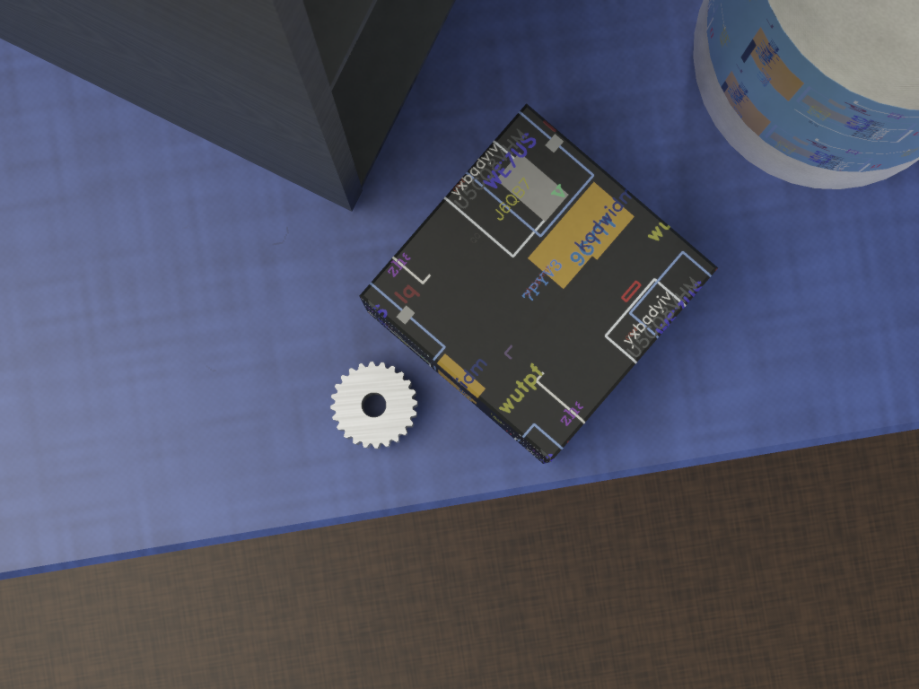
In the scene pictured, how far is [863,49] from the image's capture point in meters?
0.530

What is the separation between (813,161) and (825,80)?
98 millimetres

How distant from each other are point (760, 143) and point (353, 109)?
11.1 cm

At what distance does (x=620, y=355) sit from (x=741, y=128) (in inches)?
3.04

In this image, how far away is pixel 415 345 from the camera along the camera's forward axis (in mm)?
658

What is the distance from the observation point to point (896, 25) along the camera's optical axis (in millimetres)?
519

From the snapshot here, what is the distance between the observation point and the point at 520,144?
2.147ft

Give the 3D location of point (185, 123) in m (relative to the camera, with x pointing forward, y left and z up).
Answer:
(0.699, 0.073, 0.059)

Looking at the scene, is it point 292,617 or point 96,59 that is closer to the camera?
point 96,59

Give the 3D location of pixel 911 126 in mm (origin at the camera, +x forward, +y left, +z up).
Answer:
(592, -102, 49)

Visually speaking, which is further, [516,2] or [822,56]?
[516,2]

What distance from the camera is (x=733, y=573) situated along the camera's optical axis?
1.505 meters

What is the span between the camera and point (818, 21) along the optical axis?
536mm

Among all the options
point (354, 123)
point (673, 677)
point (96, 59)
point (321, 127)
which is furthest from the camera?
point (673, 677)

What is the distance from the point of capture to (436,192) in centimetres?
71.7

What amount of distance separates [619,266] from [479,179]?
0.134 feet

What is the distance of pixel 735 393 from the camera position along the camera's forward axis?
0.714 meters
